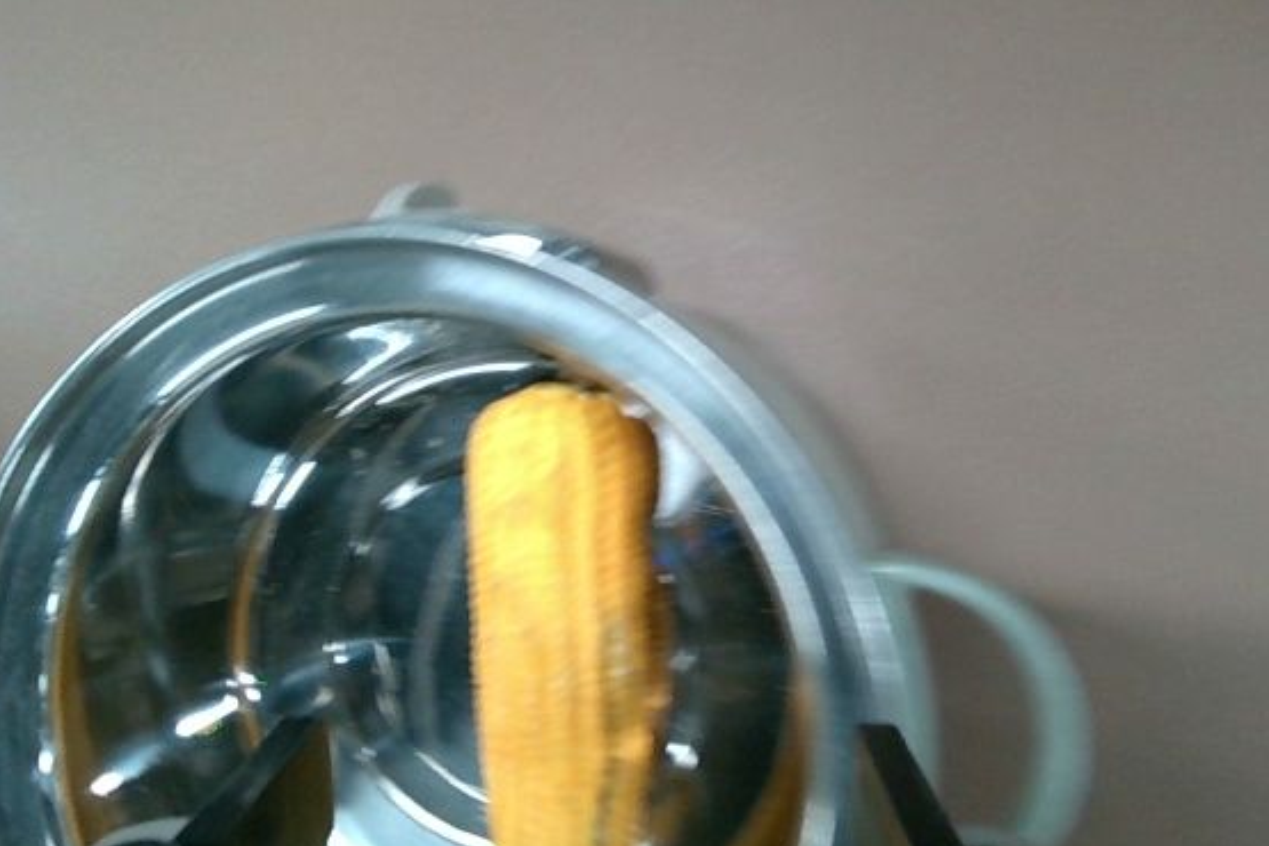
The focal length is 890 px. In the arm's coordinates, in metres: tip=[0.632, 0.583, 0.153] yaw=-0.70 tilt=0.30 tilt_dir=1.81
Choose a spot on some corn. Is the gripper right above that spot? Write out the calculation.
Corn: pixel (572, 618)
Where the gripper would land: (651, 691)
Gap right in the picture ≈ -0.016 m
Gap up in the picture ≈ 0.017 m
Picture right, in the arm's axes = (cos(yaw), sin(yaw)) = (cos(-0.70), sin(-0.70)) = (0.765, -0.644)
Picture up, in the arm's axes = (-sin(yaw), cos(yaw)) = (0.644, 0.765)
Move = gap right × picture right + gap up × picture up = -0.016 × (0.765, -0.644) + 0.017 × (0.644, 0.765) = (-0.001, 0.023) m
Target = tip + move = (0.632, 0.583) + (-0.001, 0.023) = (0.631, 0.606) m
Distance to move = √((-0.001)² + 0.023²) = 0.023 m
Lined up (within 0.02 m)? 0.023 ≥ 0.02, so no
